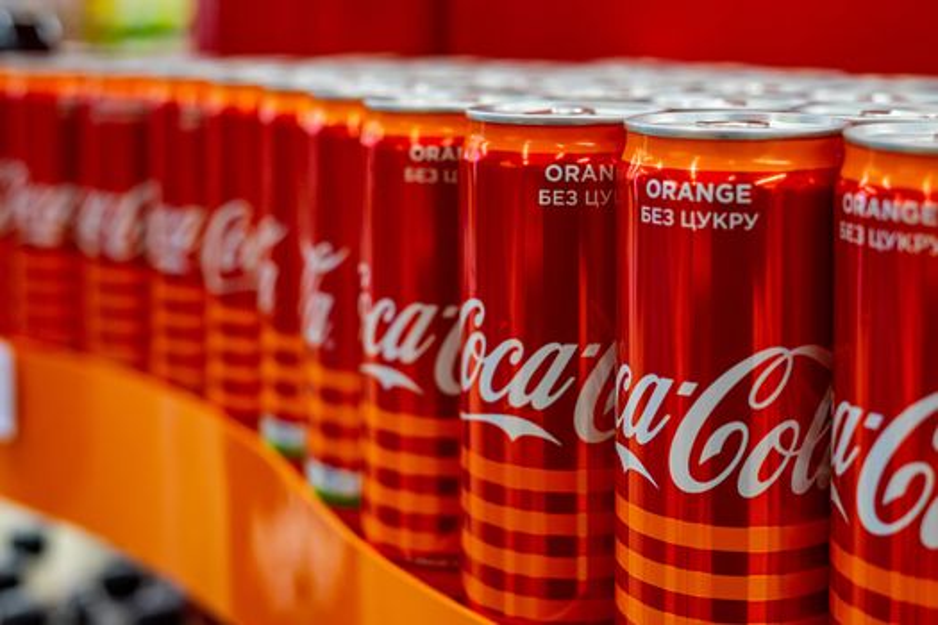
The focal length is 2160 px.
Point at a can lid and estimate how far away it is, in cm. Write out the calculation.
Location: (735, 125)
Endpoints: (626, 124), (844, 125)
Size in pixels = √((844 − 626)² + (125 − 124)²) = 218 px
Real size ≈ 5.5 cm
Distance from the camera = focal length × real size / size in pixels = 2160 × 5.5 / 218 = 54.5 cm
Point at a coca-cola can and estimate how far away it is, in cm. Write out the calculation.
Location: (411, 329)
Endpoints: (411, 97), (415, 565)
Size in pixels = √((415 − 411)² + (565 − 97)²) = 468 px
Real size ≈ 13.8 cm
Distance from the camera = focal length × real size / size in pixels = 2160 × 13.8 / 468 = 63.7 cm
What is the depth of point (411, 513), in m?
0.649
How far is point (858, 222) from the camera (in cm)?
50.3
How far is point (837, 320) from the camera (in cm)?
51.5
